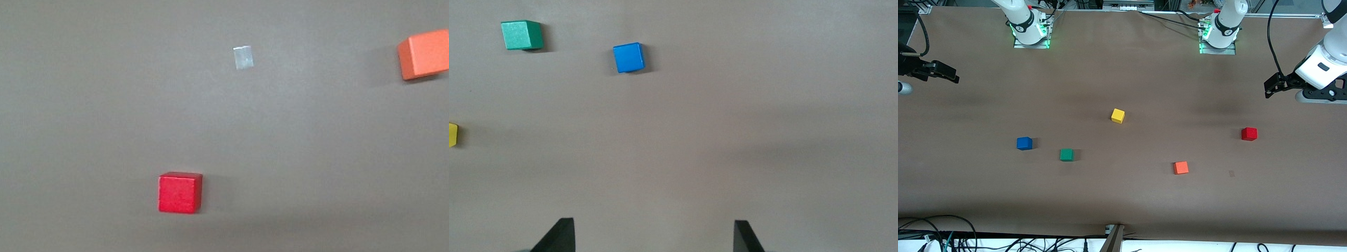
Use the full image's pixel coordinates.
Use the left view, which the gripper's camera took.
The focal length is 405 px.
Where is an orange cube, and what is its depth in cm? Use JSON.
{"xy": [425, 54], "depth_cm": 50.7}
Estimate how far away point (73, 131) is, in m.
0.585
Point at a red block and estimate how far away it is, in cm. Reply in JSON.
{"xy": [179, 191], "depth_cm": 53.0}
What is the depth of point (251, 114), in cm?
56.7
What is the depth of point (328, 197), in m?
0.569
